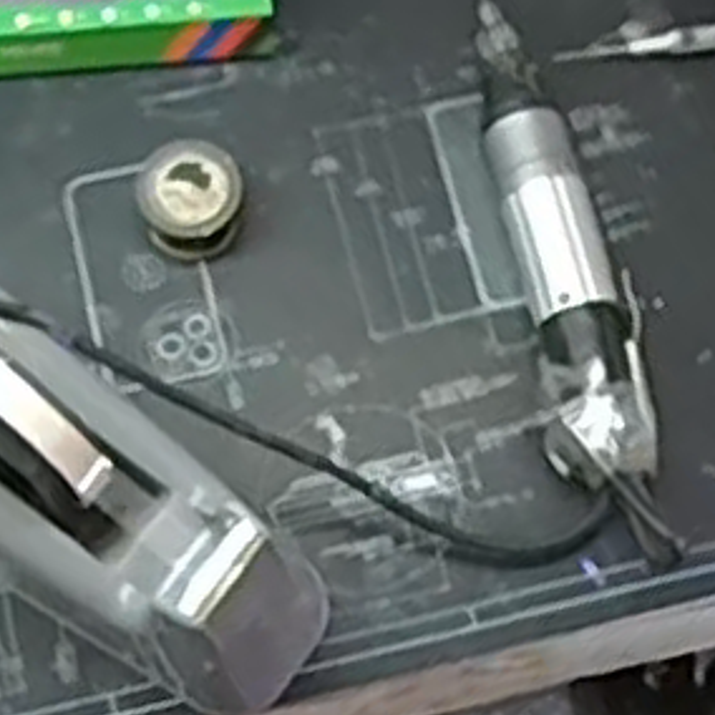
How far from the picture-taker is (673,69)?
61.0cm

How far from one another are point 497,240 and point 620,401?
0.088 meters

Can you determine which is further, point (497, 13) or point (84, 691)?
point (497, 13)

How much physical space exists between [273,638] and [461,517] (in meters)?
0.081

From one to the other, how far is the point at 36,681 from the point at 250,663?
7.5 cm

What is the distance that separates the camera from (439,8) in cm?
61.9

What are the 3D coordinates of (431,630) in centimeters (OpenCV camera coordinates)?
(2.6, 9.7, 53.8)

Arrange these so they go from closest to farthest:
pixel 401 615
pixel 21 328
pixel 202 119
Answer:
pixel 21 328 → pixel 401 615 → pixel 202 119

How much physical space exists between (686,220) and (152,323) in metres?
0.208

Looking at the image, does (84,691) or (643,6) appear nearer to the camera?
(84,691)

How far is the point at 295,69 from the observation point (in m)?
0.607

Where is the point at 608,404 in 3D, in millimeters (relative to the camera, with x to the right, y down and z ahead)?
(87, 16, 530)

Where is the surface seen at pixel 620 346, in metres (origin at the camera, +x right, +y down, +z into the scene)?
(0.094, -0.004, 0.545)

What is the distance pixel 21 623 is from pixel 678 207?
0.291m

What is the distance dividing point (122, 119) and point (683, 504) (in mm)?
260

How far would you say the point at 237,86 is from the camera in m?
0.604

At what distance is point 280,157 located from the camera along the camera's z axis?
23.39 inches

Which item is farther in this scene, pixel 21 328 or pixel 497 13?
pixel 497 13

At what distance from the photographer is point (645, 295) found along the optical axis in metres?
0.581

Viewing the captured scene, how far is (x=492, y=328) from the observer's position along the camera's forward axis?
1.877ft

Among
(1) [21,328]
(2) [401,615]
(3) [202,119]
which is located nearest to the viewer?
(1) [21,328]

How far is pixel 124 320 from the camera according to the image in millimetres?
572

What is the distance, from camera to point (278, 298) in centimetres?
57.8
